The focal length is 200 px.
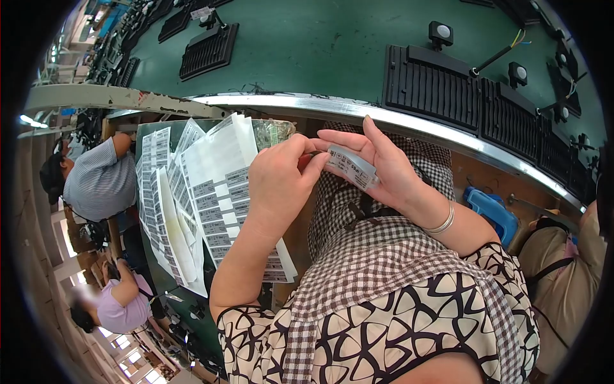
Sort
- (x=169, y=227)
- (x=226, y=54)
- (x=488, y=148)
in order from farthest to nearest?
1. (x=169, y=227)
2. (x=226, y=54)
3. (x=488, y=148)

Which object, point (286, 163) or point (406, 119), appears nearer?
point (286, 163)

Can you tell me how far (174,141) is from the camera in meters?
0.379

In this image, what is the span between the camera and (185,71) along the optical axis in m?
0.361

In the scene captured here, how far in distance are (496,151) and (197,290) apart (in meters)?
0.734

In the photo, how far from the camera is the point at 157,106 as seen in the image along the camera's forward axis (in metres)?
0.232

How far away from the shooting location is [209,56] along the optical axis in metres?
0.335

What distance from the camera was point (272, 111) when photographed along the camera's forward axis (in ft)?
1.468

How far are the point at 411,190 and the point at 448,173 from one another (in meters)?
0.377

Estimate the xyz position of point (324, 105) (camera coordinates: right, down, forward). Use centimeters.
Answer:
(1.8, -14.5, 30.7)

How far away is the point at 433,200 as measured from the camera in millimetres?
217

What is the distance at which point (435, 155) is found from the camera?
0.489 metres

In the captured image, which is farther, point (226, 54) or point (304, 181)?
point (226, 54)

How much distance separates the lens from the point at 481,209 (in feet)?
2.232

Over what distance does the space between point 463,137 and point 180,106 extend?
51.0 centimetres

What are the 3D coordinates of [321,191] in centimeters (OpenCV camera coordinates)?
(1.9, -0.1, 49.6)

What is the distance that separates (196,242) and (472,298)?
51.5 cm

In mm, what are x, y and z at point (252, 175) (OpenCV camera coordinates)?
(-74, -20, 229)

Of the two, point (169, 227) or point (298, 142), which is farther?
point (169, 227)

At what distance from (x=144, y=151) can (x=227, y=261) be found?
0.502m

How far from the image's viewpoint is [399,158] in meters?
0.211

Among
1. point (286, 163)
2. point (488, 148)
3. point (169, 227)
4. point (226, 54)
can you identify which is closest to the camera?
point (286, 163)

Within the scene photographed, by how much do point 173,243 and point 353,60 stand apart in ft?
1.902
